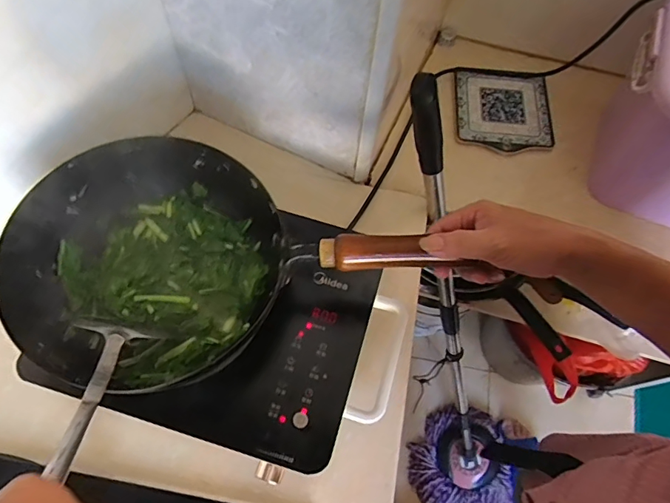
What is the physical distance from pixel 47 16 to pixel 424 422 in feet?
4.14

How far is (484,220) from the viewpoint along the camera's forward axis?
0.44 m

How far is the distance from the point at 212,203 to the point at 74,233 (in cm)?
15.5

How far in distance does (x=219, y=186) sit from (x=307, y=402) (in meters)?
0.26

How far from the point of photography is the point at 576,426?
4.430ft

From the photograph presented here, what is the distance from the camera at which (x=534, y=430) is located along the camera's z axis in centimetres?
135.3

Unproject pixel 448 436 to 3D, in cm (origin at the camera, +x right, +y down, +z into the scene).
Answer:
(31.5, 51.4, 132.2)

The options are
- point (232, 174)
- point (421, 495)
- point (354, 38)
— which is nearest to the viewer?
point (354, 38)

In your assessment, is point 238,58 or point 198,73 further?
point 198,73

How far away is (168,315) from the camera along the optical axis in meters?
0.50

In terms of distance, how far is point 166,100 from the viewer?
25.87 inches

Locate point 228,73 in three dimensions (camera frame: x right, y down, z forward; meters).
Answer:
(-0.135, -0.225, 0.604)

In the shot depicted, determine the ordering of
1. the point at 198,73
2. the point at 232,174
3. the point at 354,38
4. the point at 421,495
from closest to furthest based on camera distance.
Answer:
the point at 354,38 → the point at 232,174 → the point at 198,73 → the point at 421,495

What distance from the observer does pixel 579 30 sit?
0.74m

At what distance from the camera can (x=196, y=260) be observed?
1.737 ft

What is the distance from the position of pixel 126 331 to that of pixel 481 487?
1.18 meters

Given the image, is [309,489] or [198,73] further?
[198,73]

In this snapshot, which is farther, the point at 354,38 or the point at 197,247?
the point at 197,247

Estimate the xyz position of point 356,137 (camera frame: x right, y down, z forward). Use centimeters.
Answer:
(2.7, -14.2, 59.6)

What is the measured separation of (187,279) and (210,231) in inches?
2.42

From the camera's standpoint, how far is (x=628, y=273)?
0.41 metres

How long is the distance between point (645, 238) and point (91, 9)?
752mm

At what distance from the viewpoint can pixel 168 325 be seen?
498 mm
